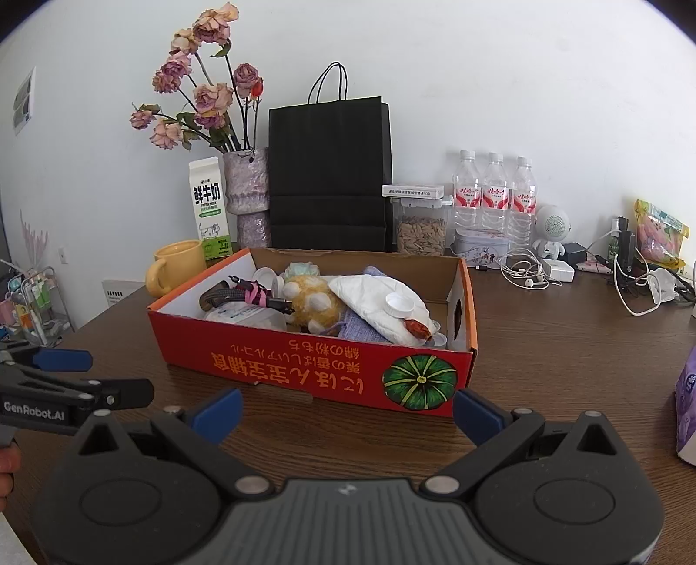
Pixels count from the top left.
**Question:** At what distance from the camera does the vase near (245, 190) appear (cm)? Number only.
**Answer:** 65.2

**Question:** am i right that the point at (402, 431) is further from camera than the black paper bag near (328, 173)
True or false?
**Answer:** False

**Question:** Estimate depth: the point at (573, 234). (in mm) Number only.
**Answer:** 611

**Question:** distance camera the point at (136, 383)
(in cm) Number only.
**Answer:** 16.4

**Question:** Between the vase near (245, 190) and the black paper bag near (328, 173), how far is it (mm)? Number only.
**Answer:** 192

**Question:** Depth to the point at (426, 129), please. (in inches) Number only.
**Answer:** 23.9

